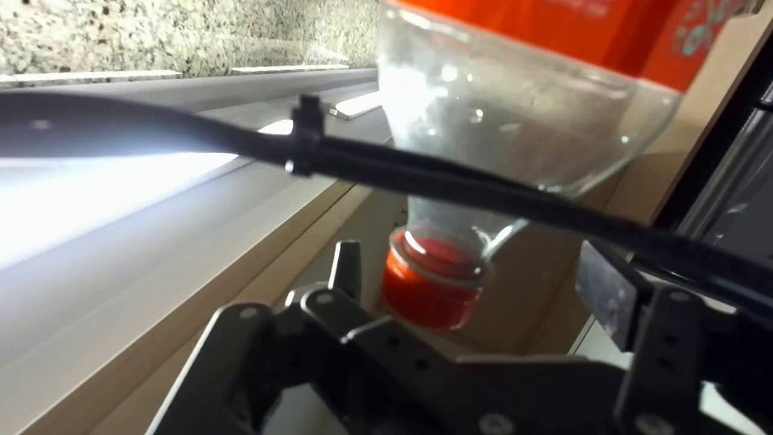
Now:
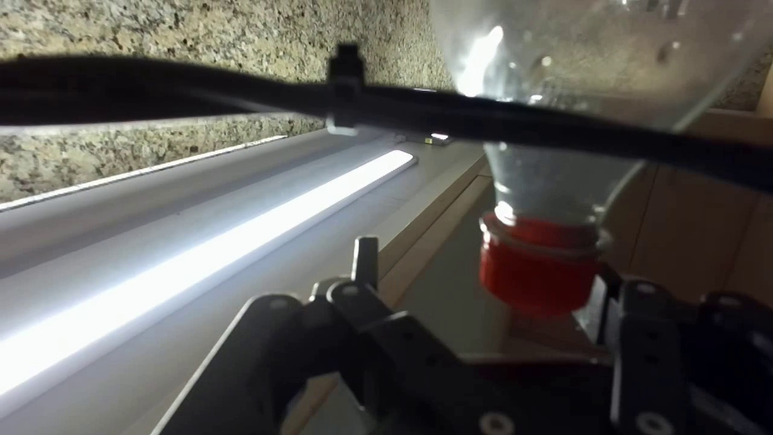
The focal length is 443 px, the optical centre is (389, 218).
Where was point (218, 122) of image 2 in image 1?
[103, 45]
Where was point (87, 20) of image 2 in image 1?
out of view
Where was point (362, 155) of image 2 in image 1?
[261, 114]
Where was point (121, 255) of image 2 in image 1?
out of view
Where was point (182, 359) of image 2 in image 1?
[28, 320]
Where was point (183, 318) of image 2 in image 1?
[32, 271]
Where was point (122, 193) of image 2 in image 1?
out of view
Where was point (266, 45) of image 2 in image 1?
out of view
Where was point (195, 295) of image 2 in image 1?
[50, 245]
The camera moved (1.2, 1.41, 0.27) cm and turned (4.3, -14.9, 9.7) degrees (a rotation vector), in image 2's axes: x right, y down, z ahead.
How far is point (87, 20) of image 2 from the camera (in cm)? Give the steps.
Same point in image 1: out of view, so can't triangulate
Estimated depth ≈ 35.3 cm
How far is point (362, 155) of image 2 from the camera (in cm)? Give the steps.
Same point in image 1: (261, 114)
Lens distortion: small
Corrected for the turn = (261, 114) rotated by (-4.3, 14.9, -9.7) degrees = (368, 164)
Disparity in y = 164 − 155 = 9 px, too small to triangulate
Estimated depth ≈ 70.8 cm
